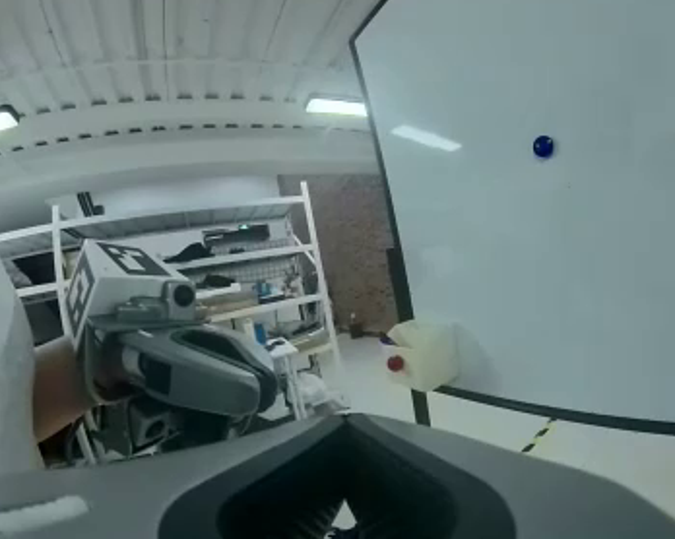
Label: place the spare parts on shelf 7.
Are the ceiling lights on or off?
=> They are on.
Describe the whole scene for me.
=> This is an indoor workshop seen from a gripper's camera, with a large whiteboard on the right and cluttered white shelves on the left. Another grey gripper with black and white markers is held out on the left. Lights are mounted on the pale ceiling above.
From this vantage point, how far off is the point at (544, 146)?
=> 343 millimeters
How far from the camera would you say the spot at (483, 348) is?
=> 471 millimeters
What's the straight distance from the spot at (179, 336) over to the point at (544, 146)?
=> 487 millimeters
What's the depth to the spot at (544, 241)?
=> 366 millimeters
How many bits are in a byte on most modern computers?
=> Eight bits
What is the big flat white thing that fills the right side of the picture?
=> A whiteboard
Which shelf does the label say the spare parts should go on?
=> Shelf 7
